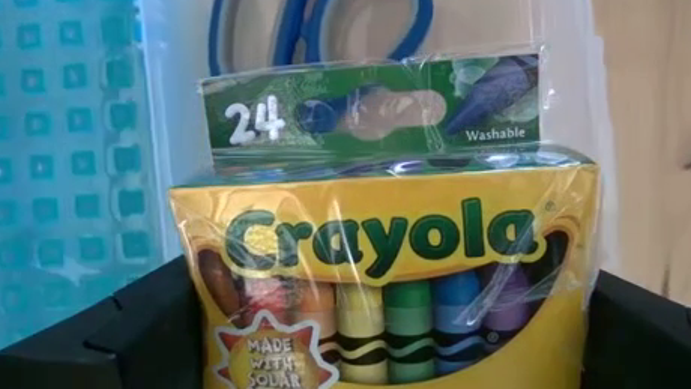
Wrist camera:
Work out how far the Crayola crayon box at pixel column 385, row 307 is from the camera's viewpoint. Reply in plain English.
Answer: Its depth is about 79 mm.
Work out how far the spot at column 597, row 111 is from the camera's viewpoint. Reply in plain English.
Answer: Its depth is about 167 mm.
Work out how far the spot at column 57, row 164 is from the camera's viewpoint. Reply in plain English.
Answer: Its depth is about 188 mm.
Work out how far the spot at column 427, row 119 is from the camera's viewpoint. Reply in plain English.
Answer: Its depth is about 95 mm.
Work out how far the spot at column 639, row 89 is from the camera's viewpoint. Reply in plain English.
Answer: Its depth is about 165 mm.
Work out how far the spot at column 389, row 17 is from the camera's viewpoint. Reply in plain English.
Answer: Its depth is about 168 mm.
